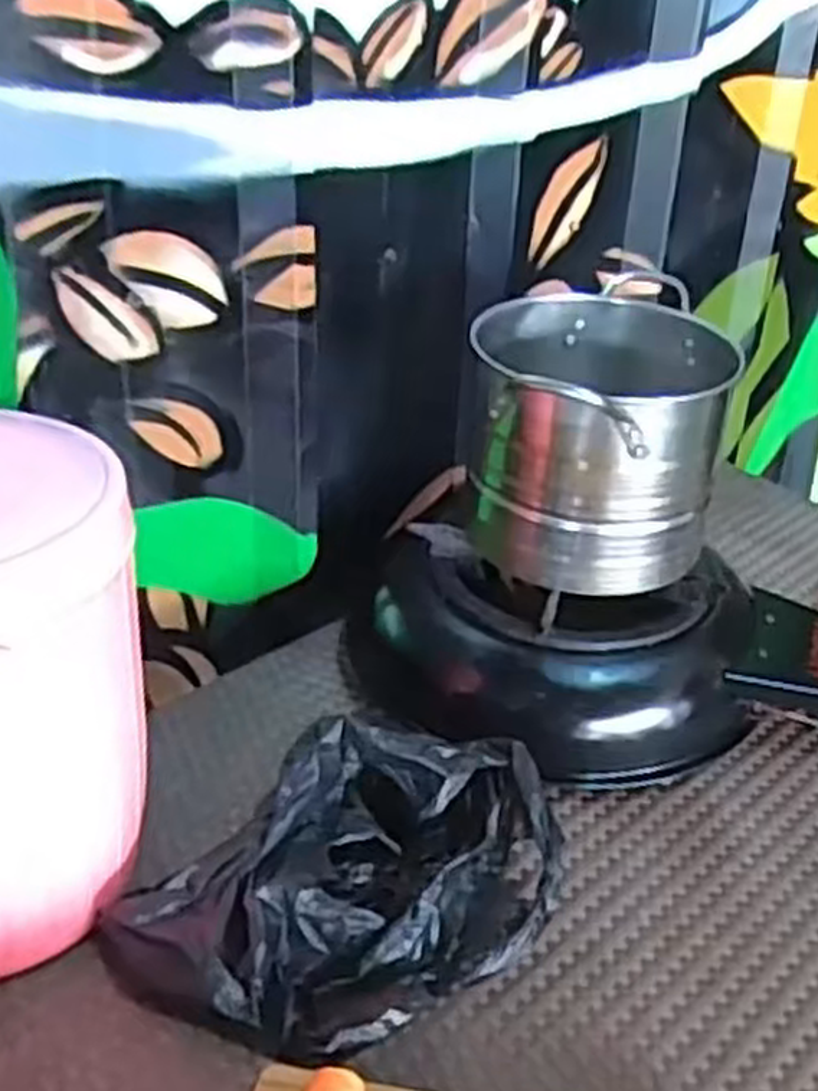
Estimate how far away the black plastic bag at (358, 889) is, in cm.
70.9
